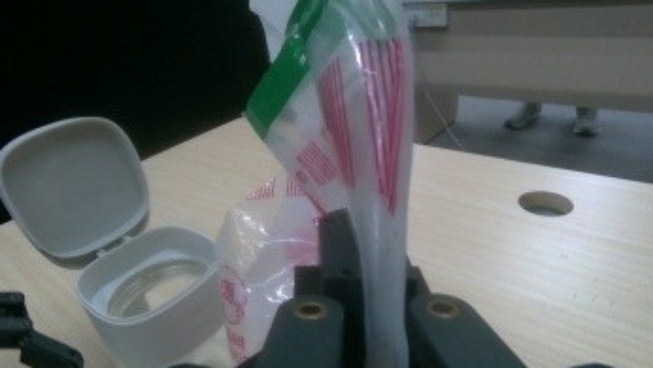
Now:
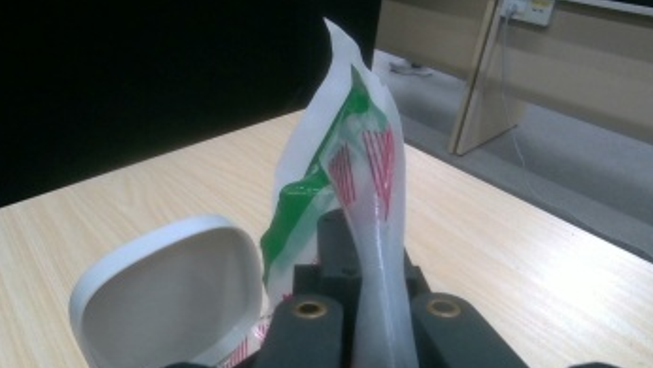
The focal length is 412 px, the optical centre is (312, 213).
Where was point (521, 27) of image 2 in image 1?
[426, 32]
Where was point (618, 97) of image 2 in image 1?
[522, 72]
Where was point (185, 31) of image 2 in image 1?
[113, 79]
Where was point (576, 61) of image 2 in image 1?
[479, 50]
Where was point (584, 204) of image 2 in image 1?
hidden
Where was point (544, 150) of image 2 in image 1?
[482, 136]
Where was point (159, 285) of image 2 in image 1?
[55, 159]
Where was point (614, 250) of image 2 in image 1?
[484, 159]
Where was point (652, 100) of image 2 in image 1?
[550, 68]
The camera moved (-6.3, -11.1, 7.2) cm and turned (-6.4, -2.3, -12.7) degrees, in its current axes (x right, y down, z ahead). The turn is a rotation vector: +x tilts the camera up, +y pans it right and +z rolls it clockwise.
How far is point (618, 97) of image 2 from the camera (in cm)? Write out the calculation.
In image 1: (522, 72)
Lens distortion: small
Without the rotation = (522, 72) rotated by (6.4, 2.3, 12.7) degrees = (585, 71)
Disparity in x = 585 - 618 = -33 px
Pixels from centre = 585 - 312 = 273 px
Depth = (focal length * move right - pixels from centre * move ahead) / disparity = (412 * (-6.3) - 273 * 7.2) / (-33) = (-2595.6 - 1965.6) / (-33) = -4561.2 / (-33) = 138.2 cm
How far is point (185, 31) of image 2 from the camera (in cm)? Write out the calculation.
In image 1: (113, 79)
Lens distortion: small
Without the rotation = (113, 79) rotated by (6.4, 2.3, 12.7) degrees = (164, -12)
Disparity in y = -12 - 31 = -43 px
Pixels from centre = -12 - 213 = -225 px
Depth = (focal length * move down - pixels from centre * move ahead) / disparity = (412 * (-11.1) - (-225) * 7.2) / (-43) = (-4573.2 - (-1620)) / (-43) = -2953.2 / (-43) = 68.7 cm
